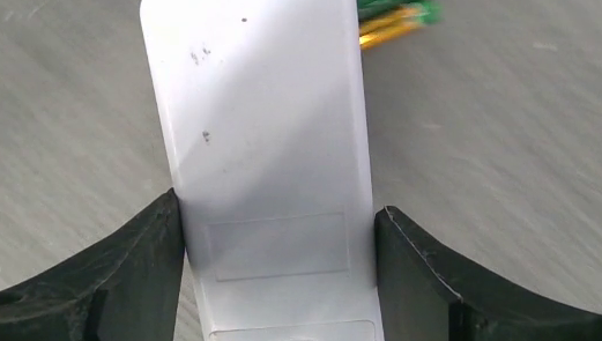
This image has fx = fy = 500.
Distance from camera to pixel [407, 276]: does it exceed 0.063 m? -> yep
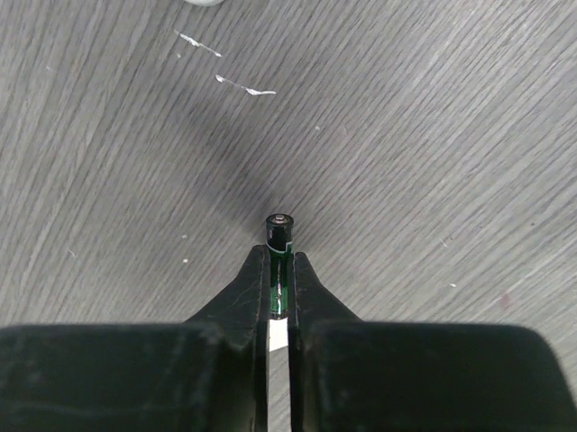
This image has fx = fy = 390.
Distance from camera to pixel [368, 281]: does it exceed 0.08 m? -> yep
